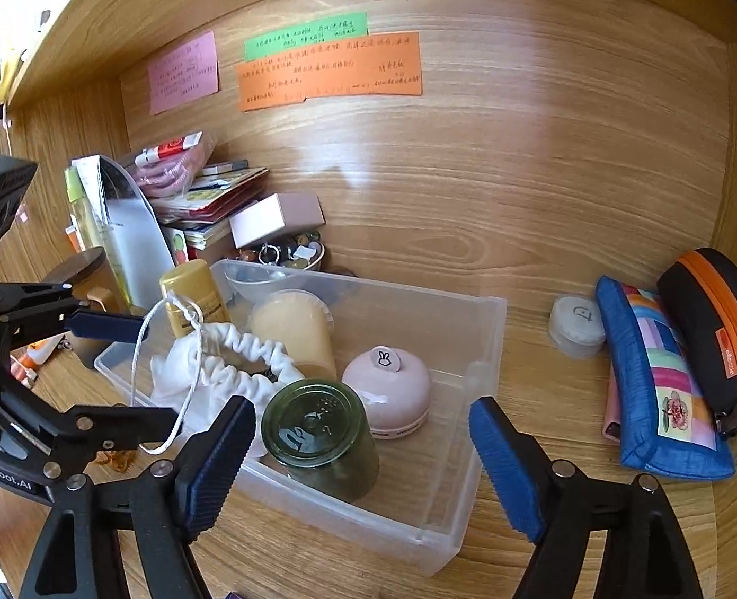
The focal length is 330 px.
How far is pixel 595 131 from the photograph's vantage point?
0.20 m

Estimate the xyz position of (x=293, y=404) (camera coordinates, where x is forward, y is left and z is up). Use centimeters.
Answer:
(11.7, 2.8, -3.9)

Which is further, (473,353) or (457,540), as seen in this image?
(473,353)

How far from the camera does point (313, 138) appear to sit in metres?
0.30

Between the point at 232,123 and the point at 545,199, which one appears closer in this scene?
the point at 545,199

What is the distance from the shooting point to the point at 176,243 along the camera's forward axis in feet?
0.94

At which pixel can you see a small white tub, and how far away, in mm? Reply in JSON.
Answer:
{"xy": [578, 326], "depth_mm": 249}

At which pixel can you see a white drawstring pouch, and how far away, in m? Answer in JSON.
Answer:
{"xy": [223, 369], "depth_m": 0.134}

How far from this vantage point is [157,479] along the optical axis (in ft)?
0.19

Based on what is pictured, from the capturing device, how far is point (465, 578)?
120 millimetres

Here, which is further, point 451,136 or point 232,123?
point 232,123

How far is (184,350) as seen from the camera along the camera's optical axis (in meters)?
0.14

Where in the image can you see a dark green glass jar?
(323, 438)

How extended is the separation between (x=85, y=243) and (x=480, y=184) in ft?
1.48

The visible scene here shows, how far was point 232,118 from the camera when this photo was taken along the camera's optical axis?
31.3cm

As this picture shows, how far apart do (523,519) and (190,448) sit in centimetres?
8.9

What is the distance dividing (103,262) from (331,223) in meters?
0.25

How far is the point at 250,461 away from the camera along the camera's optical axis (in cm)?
11.8

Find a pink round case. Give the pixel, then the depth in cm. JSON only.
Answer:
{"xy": [392, 390], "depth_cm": 19.1}

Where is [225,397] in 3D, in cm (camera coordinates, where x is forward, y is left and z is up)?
(13.2, 6.4, -4.3)

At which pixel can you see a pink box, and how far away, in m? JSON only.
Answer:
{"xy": [276, 220], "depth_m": 0.283}

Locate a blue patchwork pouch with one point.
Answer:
(657, 385)

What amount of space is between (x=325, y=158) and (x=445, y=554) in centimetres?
33.0
